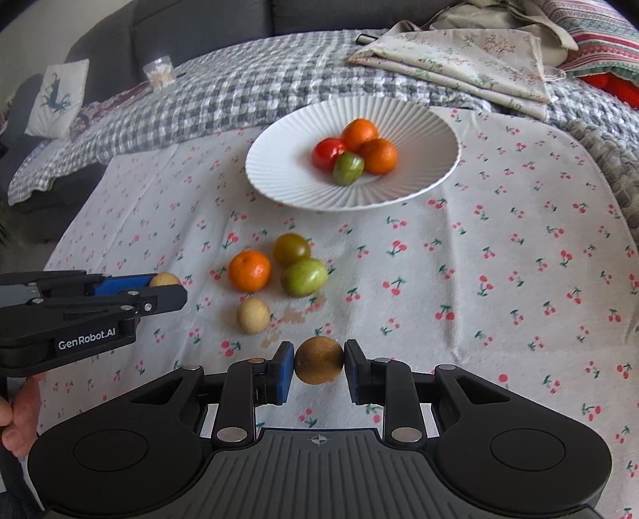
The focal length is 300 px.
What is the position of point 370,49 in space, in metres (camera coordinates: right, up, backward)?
(0.073, 0.332, -0.340)

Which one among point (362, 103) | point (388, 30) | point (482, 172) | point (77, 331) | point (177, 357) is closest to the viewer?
point (77, 331)

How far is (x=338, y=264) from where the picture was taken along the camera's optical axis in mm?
241

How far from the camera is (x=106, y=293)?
175mm

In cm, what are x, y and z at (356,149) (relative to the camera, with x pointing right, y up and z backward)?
(3.7, 13.2, -28.7)

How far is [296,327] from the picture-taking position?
0.707ft

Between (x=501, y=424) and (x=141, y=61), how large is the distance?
52.30 inches

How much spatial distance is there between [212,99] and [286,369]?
1.555 feet

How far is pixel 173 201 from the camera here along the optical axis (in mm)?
347

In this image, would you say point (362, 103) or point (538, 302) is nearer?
point (538, 302)

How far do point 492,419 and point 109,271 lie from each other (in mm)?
389

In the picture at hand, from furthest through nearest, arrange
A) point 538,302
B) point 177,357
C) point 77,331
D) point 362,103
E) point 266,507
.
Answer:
point 362,103 → point 177,357 → point 538,302 → point 77,331 → point 266,507

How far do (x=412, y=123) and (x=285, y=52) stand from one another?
1.264 feet

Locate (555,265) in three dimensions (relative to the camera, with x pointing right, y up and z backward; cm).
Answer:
(19.5, 0.9, -19.1)

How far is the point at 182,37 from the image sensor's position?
69.1 cm

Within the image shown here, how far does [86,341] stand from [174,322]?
0.441 feet

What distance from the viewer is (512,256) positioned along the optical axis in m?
0.209

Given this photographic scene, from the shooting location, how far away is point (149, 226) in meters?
0.331

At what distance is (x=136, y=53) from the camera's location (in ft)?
2.430

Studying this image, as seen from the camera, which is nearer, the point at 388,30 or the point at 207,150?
the point at 207,150

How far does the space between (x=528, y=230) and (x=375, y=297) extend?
0.511 feet

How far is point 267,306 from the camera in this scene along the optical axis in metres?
0.216

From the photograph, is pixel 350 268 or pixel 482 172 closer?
pixel 350 268
